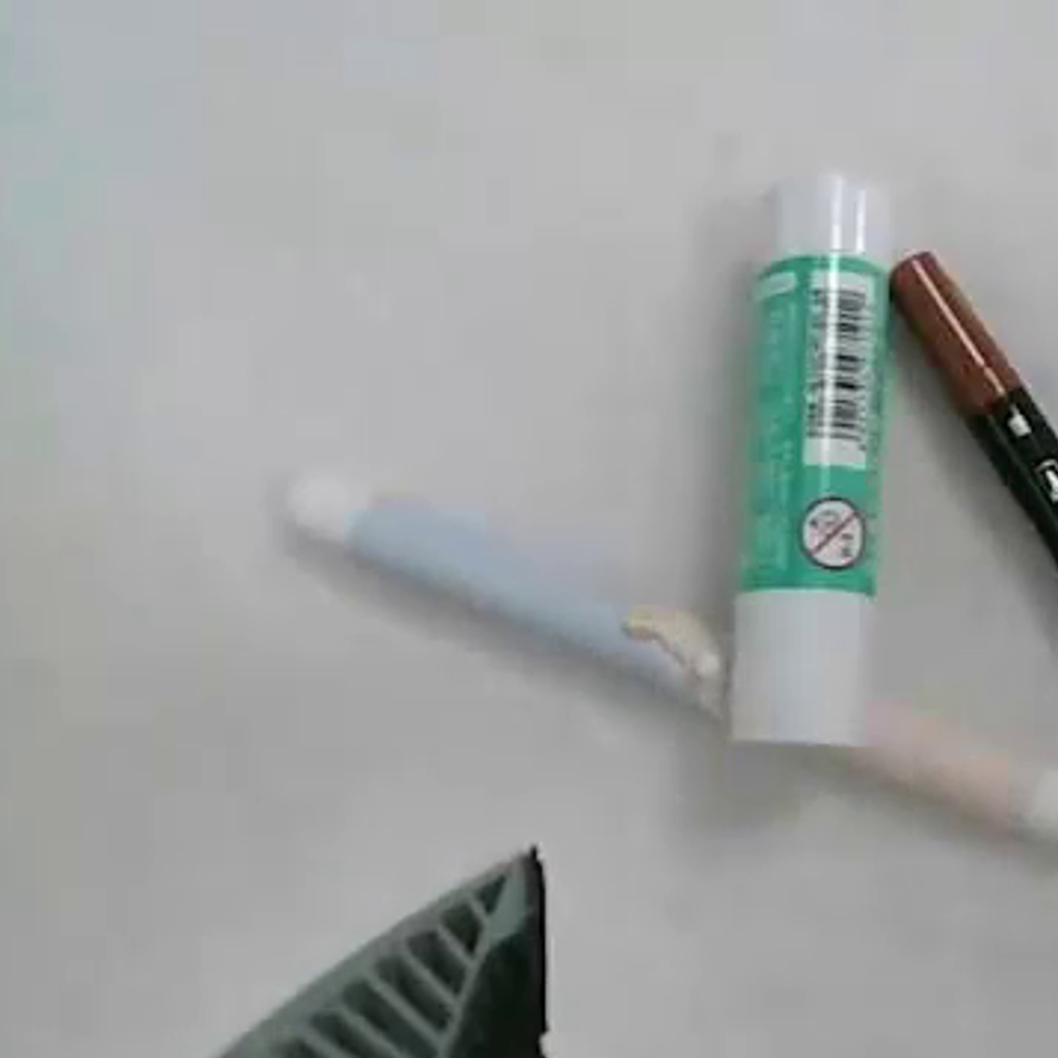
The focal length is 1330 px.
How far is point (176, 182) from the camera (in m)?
0.237
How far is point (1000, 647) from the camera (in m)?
0.213
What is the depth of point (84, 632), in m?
0.249
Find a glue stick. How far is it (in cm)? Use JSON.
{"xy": [810, 549], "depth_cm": 21.0}
